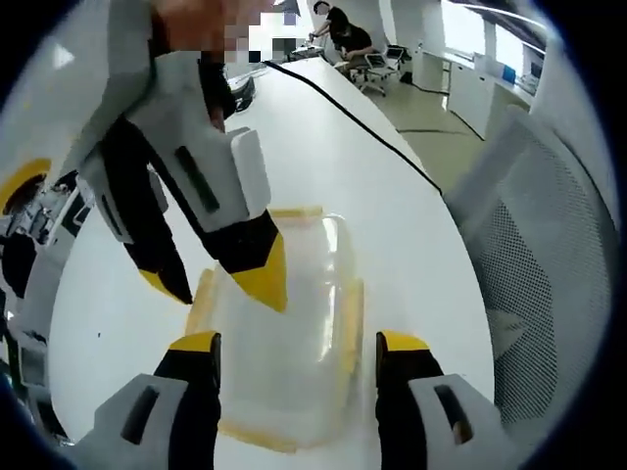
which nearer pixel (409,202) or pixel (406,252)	Pixel (406,252)
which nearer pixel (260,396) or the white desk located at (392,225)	Pixel (260,396)
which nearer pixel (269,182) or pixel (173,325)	Pixel (173,325)
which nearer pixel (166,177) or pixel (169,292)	Pixel (166,177)
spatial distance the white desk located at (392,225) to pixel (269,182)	19.3cm
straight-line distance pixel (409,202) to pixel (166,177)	25.7cm
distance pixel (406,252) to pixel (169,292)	21.8cm
